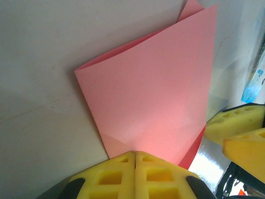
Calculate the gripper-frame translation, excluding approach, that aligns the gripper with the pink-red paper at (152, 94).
9 millimetres to the right, 35 millimetres up
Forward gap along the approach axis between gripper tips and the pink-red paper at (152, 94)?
around 12 millimetres
